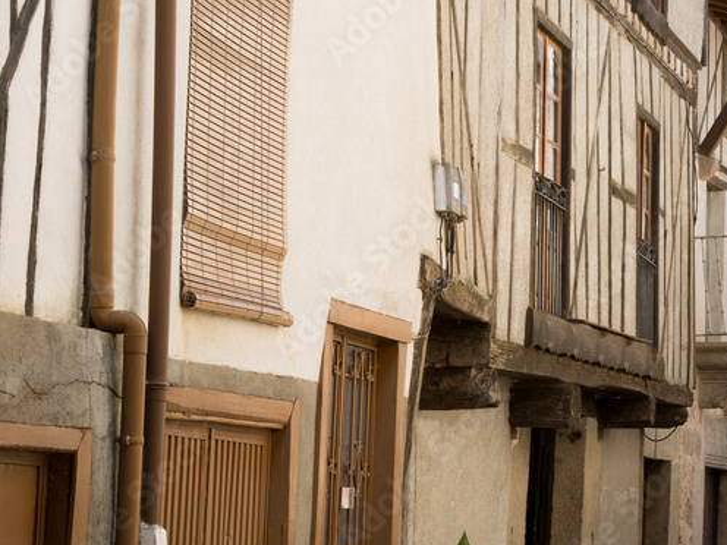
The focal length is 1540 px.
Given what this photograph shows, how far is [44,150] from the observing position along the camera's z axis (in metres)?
5.23

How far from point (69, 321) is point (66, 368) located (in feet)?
0.60

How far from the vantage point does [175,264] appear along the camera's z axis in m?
6.01

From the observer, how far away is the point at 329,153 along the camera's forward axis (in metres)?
7.39

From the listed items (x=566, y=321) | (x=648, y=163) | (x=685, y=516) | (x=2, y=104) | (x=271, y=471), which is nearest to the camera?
(x=2, y=104)

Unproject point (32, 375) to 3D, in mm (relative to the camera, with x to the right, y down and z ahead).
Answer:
(-1061, 333, 5075)

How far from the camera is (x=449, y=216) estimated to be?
8757mm

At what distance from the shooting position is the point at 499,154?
9760mm

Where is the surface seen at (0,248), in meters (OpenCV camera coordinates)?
(-1.14, -0.08, 4.96)

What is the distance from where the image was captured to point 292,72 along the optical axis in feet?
23.1

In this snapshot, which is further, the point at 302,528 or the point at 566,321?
the point at 566,321

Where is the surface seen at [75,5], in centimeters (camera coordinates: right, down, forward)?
(-99, -93, 544)

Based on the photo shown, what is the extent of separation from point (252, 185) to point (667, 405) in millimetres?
7433

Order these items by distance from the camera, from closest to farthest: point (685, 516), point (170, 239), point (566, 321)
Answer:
point (170, 239)
point (566, 321)
point (685, 516)

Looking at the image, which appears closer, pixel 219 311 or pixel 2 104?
pixel 2 104

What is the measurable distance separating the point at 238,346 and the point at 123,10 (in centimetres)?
152

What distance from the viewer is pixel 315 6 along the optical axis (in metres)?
7.33

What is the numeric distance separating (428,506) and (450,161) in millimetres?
2399

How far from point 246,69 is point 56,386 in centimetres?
198

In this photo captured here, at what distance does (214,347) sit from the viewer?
6.31 metres

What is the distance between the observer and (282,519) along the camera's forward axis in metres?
7.02

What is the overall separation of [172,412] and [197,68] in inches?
54.4
